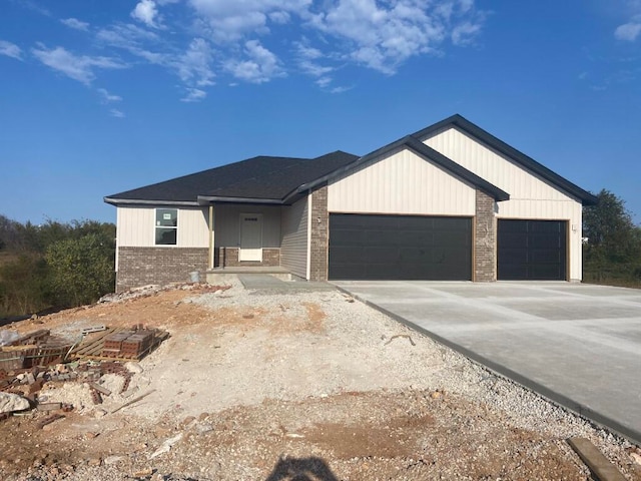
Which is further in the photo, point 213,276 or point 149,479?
point 213,276

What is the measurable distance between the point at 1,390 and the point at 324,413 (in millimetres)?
3999

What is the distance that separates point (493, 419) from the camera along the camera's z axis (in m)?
4.03

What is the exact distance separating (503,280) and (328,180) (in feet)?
24.8

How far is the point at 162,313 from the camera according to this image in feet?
30.1

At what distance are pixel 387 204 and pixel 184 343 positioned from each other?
8993 mm

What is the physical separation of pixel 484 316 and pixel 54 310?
59.8 ft

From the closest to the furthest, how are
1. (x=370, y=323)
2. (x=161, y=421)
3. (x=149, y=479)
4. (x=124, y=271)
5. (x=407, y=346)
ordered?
(x=149, y=479) → (x=161, y=421) → (x=407, y=346) → (x=370, y=323) → (x=124, y=271)

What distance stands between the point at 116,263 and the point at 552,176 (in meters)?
16.9

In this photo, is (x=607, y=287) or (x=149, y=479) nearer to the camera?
(x=149, y=479)

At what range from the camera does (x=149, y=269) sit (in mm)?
16953

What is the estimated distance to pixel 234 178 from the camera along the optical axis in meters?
19.2

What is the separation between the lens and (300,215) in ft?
48.5

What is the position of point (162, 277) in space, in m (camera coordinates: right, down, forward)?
(-6.24, 1.45, 17.03)

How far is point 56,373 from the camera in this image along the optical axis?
5762 mm

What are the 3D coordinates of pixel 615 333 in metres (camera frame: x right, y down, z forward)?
(4.67, 1.47, 6.81)

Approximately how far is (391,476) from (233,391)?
7.98 ft

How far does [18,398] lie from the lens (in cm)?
466

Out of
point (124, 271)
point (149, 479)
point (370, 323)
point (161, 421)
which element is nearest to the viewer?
point (149, 479)

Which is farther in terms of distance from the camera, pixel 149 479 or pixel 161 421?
pixel 161 421

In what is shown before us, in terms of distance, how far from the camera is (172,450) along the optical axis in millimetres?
3721

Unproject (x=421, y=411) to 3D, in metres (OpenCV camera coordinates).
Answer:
(1.01, 1.72, 4.33)

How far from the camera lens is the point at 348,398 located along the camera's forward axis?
473 cm
